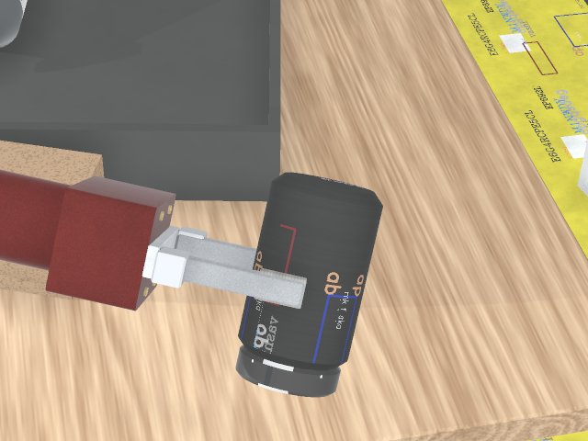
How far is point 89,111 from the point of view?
120.2cm

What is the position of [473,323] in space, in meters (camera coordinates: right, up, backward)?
(0.140, -0.081, -1.012)

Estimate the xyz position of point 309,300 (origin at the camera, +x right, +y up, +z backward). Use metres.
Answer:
(0.008, -0.042, -0.682)

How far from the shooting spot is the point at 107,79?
1241 mm

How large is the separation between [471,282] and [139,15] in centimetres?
48.8

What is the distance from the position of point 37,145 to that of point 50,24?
0.974 ft

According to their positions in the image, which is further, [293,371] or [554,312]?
[554,312]

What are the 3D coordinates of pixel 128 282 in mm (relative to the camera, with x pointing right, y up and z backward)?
(-86, -32, -671)

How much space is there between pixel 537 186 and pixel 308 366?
507 mm

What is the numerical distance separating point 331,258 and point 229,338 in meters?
0.33

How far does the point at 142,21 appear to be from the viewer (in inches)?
51.92

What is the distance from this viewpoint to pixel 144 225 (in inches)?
26.28

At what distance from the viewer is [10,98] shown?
121.5 centimetres

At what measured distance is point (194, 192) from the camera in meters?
1.11

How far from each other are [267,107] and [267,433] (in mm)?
387

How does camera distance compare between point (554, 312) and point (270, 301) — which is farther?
point (554, 312)

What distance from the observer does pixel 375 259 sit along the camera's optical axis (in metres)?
1.06

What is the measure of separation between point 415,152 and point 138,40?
31.4cm

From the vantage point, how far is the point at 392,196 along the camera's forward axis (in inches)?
44.31

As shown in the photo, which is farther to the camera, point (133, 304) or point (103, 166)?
point (103, 166)

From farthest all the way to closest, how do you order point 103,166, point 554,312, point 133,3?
point 133,3
point 103,166
point 554,312

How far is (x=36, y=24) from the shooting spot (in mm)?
1311

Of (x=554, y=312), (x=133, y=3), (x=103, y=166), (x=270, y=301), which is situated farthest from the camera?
(x=133, y=3)
